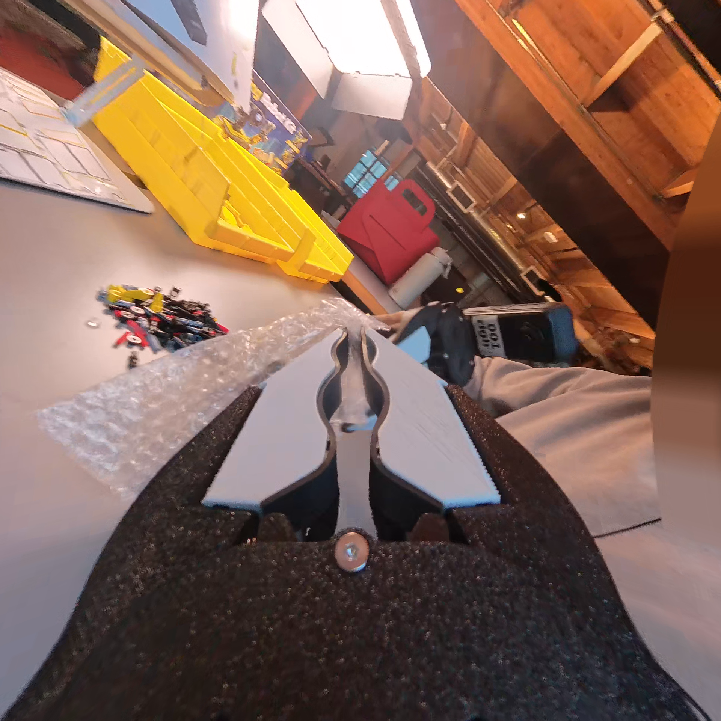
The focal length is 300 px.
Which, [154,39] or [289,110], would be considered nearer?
[154,39]

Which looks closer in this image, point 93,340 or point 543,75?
point 93,340

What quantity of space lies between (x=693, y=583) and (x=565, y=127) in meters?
4.400

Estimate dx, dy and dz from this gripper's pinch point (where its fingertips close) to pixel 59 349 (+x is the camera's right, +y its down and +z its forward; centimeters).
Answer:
(-19.9, 0.7, 4.7)

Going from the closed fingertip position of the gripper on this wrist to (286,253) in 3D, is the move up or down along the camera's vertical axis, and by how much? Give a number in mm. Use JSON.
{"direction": "up", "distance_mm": 186}

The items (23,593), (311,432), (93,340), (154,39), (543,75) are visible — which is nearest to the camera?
(311,432)

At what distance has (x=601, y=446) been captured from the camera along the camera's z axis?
0.994 ft

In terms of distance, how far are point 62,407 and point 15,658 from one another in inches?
3.67

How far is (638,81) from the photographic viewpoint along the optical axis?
2.810 metres

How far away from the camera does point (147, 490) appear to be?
6.6 cm

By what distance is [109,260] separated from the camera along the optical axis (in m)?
0.287

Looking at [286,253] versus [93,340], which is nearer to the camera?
[93,340]

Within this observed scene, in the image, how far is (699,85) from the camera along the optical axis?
2.478 metres

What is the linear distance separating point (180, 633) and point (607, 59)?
4.659 m

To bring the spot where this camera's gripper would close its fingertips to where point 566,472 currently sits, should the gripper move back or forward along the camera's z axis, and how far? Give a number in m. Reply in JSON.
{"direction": "forward", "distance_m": 0.145}

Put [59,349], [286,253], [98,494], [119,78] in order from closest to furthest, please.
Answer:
1. [98,494]
2. [59,349]
3. [119,78]
4. [286,253]

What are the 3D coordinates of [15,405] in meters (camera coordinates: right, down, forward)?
(-0.187, 0.025, 0.164)

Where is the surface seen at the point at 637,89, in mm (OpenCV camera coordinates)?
(2620, -2563, 2862)

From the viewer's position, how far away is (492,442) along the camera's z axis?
0.078m

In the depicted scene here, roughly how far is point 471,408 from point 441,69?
16.406ft

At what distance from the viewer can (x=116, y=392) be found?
0.130m

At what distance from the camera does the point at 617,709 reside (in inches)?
1.47

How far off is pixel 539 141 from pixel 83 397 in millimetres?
4714

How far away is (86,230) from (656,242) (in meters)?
4.808

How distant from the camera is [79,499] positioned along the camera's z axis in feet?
0.516

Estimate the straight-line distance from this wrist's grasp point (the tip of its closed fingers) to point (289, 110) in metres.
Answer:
0.775

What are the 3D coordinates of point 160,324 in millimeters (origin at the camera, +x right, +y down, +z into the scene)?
(-179, -32, 271)
